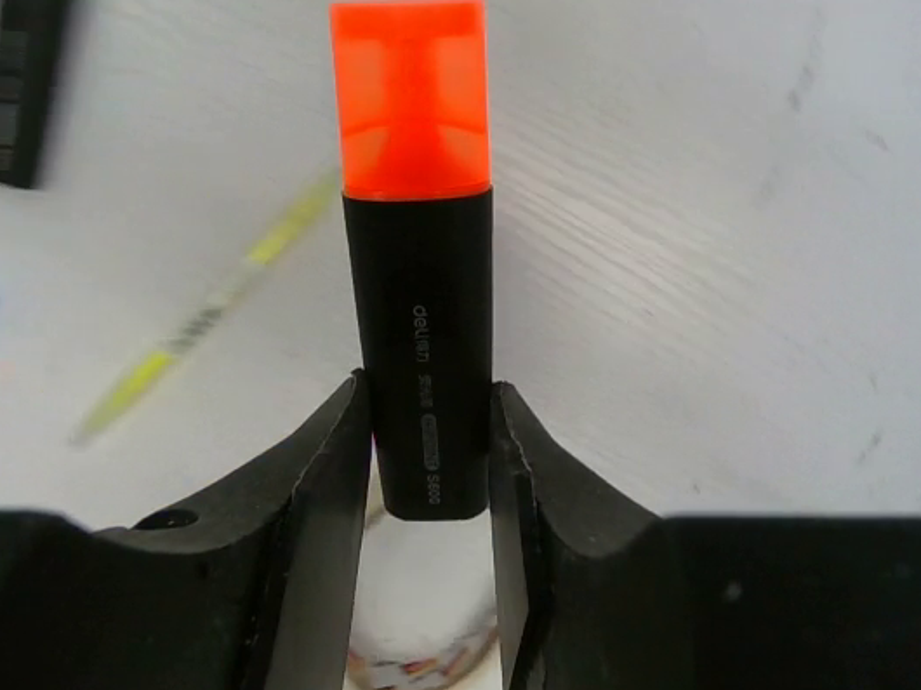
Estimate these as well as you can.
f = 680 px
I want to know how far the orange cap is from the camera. Approximately 4.5 inches.
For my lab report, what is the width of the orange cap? About 1.0 inches, judging by the image.
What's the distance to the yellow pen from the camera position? 9.6 inches or so.
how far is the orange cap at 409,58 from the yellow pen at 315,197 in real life Roughly 5.3 inches in a straight line.
